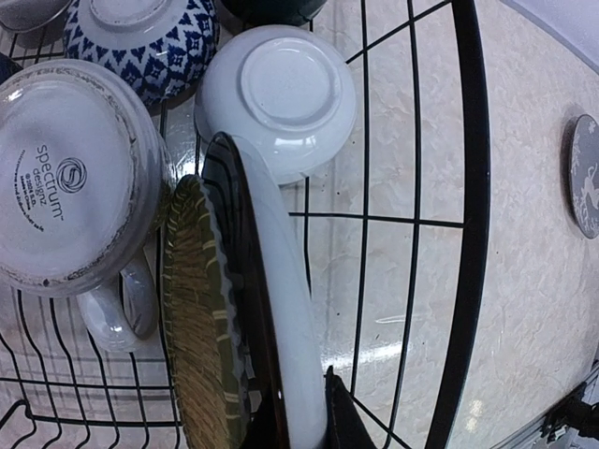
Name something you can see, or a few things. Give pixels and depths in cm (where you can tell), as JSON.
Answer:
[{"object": "upturned white mug", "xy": [65, 178], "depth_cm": 9.1}, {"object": "upright black-and-white plate", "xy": [271, 281], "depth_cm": 7.5}, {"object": "blue-patterned cup", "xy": [150, 37], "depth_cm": 15.4}, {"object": "upturned white bowl", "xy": [281, 94], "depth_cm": 17.4}, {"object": "yellowish woven-look plate", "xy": [195, 327]}]

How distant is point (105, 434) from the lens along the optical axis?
0.722 ft

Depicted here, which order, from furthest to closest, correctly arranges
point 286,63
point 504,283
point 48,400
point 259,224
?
point 504,283, point 48,400, point 286,63, point 259,224

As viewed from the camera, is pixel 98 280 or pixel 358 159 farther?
pixel 358 159

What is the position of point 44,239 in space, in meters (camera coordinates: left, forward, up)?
(0.087, 0.089, -0.005)

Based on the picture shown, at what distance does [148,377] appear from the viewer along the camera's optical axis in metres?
0.232

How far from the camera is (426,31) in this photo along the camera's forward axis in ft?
0.959

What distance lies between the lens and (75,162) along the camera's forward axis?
0.091 metres

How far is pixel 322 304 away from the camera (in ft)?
0.908

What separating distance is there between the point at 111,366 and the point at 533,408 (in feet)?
2.164

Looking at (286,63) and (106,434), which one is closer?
(286,63)

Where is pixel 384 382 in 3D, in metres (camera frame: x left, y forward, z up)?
(-0.086, 0.307, -0.161)

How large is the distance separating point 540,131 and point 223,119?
0.433m

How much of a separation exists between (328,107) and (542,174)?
1.227ft

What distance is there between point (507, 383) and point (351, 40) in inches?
19.69

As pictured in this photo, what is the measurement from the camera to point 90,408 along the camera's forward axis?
0.708ft

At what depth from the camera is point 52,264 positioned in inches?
3.52

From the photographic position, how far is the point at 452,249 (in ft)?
1.050
